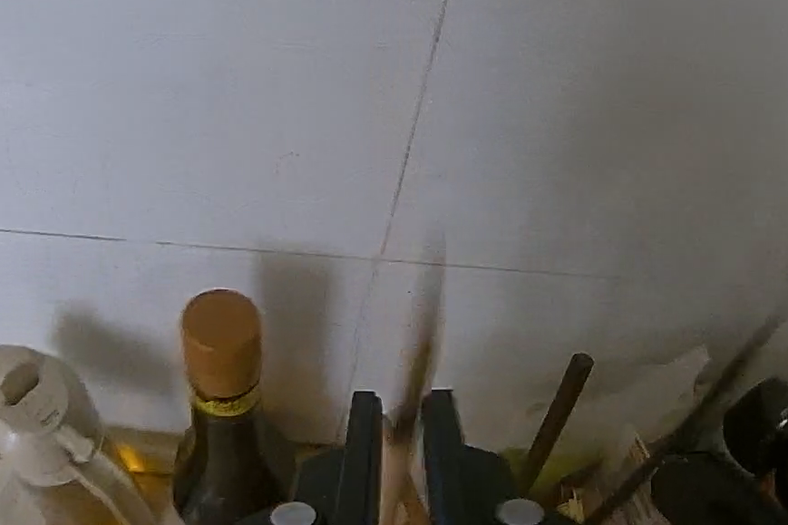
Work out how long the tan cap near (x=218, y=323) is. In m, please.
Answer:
0.041 metres
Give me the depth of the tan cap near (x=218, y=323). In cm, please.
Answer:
19.3 centimetres
